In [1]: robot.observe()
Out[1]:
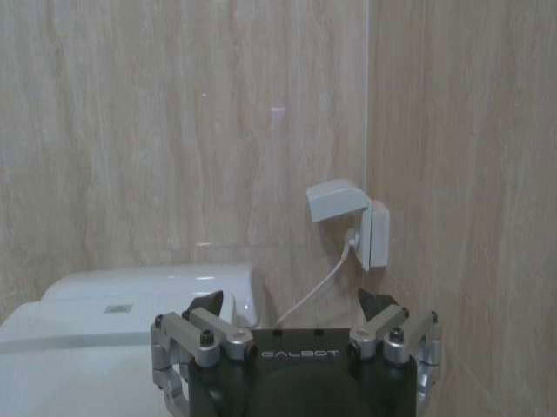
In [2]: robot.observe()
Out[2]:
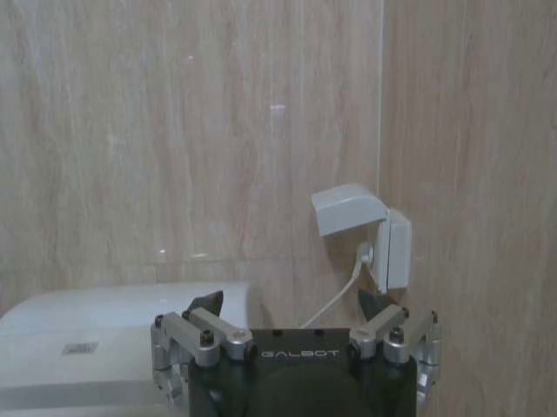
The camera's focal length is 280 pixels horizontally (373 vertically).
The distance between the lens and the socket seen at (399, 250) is 0.459 metres.
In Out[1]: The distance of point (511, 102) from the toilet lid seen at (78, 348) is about 0.574 metres.
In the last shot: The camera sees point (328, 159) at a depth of 0.586 metres.
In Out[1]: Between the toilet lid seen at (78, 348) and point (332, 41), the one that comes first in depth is the toilet lid seen at (78, 348).
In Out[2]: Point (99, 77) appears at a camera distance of 0.554 metres.
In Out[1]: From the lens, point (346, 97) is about 0.661 metres away.
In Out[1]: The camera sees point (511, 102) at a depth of 0.267 metres.
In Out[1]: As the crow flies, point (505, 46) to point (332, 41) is 0.425 metres.
